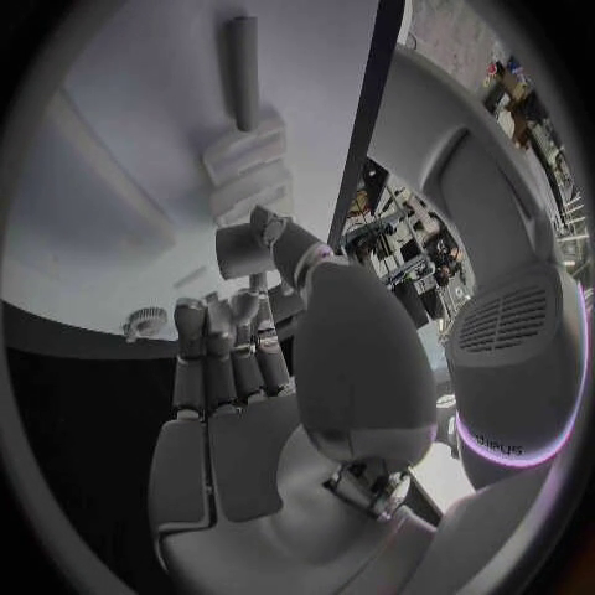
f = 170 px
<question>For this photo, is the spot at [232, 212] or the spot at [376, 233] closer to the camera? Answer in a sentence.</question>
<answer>The spot at [232, 212] sits closer.</answer>
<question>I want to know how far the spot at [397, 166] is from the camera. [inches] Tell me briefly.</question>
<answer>About 9.4 inches from the camera.</answer>
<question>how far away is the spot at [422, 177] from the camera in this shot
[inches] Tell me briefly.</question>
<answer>Estimated at 8.3 inches.</answer>
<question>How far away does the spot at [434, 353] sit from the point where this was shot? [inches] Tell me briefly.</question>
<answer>Roughly 112.3 inches.</answer>
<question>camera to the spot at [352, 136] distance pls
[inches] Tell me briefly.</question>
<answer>Roughly 4.6 inches from the viewpoint.</answer>
